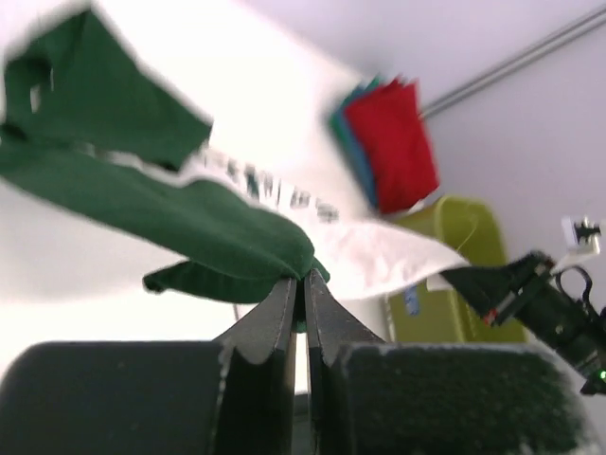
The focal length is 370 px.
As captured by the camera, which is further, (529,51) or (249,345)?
(529,51)

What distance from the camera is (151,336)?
45.3cm

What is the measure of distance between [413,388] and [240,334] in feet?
0.19

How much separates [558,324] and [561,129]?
579 millimetres

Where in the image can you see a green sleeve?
(218, 232)

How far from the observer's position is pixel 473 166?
3.035ft

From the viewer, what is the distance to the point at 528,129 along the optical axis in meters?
0.84

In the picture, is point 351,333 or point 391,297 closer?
point 351,333

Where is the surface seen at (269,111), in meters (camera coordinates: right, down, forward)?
(-0.067, -0.226, 0.689)

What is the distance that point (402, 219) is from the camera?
73.1 cm

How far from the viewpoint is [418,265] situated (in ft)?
1.46

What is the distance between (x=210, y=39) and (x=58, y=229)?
0.42 metres

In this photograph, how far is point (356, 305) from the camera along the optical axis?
0.71m

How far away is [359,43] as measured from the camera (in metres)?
0.82

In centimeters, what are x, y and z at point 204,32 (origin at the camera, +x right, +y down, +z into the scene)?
(-17.6, -34.8, 64.0)

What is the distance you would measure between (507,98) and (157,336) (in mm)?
913

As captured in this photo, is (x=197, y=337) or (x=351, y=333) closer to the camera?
(x=351, y=333)

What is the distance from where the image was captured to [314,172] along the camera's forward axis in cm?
72.3
